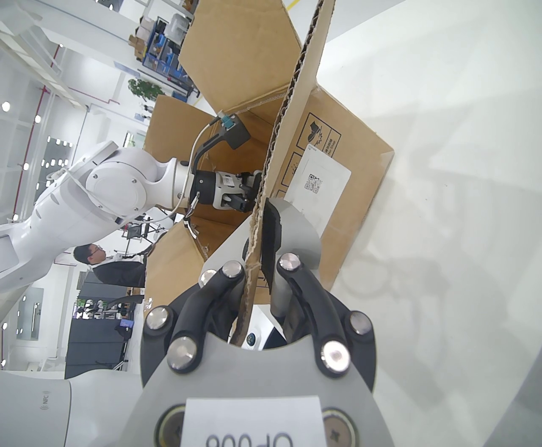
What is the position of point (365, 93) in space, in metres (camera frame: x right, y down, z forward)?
(0.163, -0.202, 0.320)

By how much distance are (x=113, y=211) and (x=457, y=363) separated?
441 mm

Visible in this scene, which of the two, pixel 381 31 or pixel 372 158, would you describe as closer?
pixel 372 158

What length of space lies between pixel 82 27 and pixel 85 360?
6.936 metres

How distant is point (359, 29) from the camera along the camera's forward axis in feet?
1.190

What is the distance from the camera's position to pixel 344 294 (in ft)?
0.884

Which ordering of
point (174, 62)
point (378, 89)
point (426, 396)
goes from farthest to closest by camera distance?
point (174, 62), point (378, 89), point (426, 396)

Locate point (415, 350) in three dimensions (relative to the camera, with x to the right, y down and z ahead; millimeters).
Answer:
(150, 135, 190)

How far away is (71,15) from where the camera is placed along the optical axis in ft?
11.198

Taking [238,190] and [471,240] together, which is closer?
[471,240]

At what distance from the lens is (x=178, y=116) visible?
430 millimetres

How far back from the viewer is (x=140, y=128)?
598.4cm

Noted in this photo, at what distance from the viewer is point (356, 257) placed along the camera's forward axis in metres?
0.270

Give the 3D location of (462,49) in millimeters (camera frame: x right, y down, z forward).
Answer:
(244, -207, 217)

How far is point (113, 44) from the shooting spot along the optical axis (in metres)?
3.912

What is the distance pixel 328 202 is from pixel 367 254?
0.103m

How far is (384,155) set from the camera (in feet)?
0.793

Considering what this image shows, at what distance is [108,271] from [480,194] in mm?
2672

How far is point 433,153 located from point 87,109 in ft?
26.189

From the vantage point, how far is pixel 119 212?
11.55 inches

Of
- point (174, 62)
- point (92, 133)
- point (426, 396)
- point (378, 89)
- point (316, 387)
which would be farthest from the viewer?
point (92, 133)

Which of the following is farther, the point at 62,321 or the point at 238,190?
the point at 62,321

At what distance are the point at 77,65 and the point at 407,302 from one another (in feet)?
25.348
